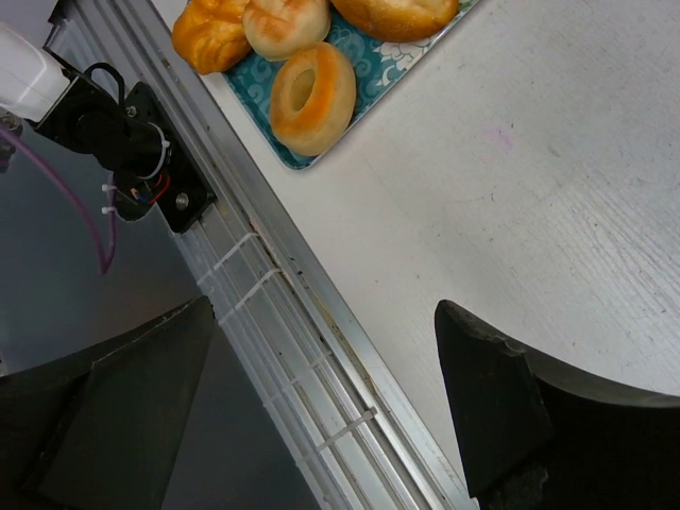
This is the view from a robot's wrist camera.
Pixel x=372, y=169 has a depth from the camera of 375 millimetres.
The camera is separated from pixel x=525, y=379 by 79 millimetres.
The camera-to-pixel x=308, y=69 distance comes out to 361 millimetres.
